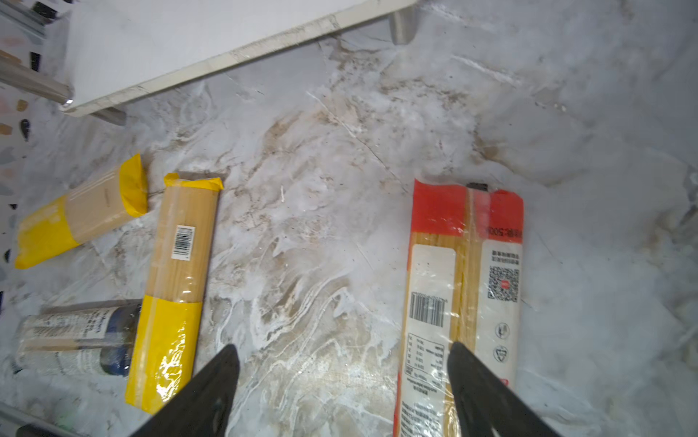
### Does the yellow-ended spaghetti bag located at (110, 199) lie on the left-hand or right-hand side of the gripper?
With respect to the fingers, the yellow-ended spaghetti bag located at (110, 199) is located on the left.

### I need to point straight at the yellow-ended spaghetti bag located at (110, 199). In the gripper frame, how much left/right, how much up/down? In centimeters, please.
In the gripper's own frame, pointing the fingers straight at the yellow-ended spaghetti bag located at (110, 199) calls for a shift of 32.9 cm to the left and 5.0 cm down.

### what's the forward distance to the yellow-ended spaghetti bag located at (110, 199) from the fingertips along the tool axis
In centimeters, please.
The approach depth from the fingertips to the yellow-ended spaghetti bag located at (110, 199) is about 26.4 cm.

